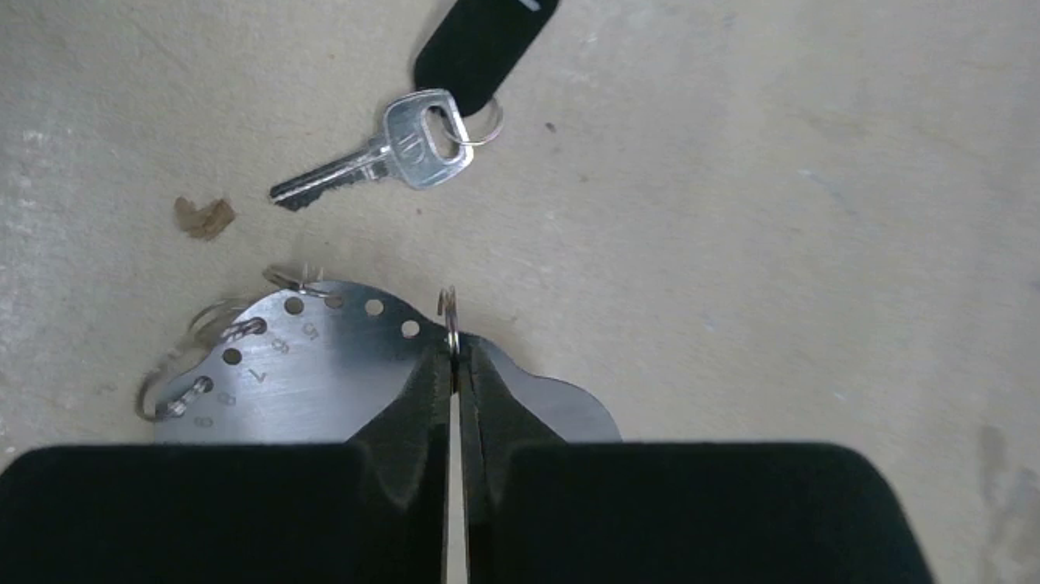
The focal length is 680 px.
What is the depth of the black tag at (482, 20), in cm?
17.4
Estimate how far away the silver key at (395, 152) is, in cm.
17.6
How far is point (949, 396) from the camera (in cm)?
23.4
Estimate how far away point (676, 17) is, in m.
0.192
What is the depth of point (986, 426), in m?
0.240
